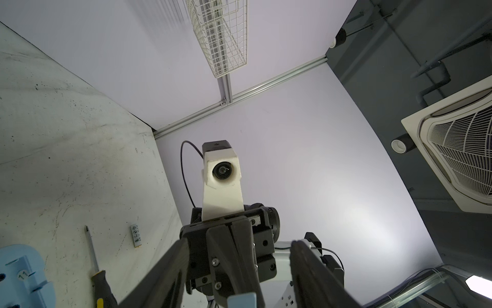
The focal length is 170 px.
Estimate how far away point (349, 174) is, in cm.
79.2
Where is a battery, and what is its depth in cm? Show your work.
Pixel: (136, 236)
Edge pixels: (133, 224), (138, 246)
Span in the image = √((138 - 133)² + (246 - 224)²) = 23 px
Physical span ≈ 4.9 cm
Distance from the camera = focal length · physical span / span in the image = 170 · 4.9 / 23 = 36.2 cm
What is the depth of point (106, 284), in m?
0.276
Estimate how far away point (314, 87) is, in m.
0.869
